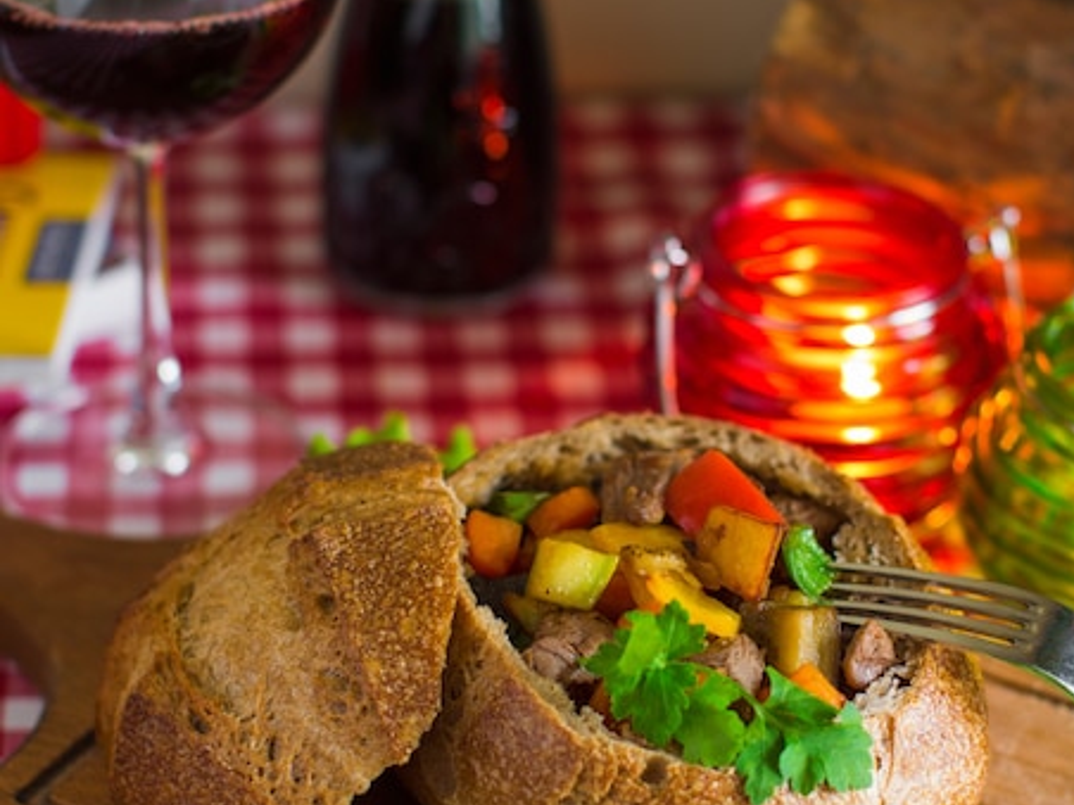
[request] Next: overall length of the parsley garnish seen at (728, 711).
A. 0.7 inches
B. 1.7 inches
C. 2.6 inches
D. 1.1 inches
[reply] C. 2.6 inches
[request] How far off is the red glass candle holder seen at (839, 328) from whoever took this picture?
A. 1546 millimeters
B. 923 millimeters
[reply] B. 923 millimeters
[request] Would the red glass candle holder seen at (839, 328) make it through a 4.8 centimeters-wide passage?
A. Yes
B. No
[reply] B. No
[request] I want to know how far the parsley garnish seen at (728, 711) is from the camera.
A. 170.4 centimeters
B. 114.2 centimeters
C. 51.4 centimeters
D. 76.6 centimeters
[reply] D. 76.6 centimeters
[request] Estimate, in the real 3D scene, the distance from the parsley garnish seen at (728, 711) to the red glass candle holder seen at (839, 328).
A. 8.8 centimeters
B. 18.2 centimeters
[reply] B. 18.2 centimeters
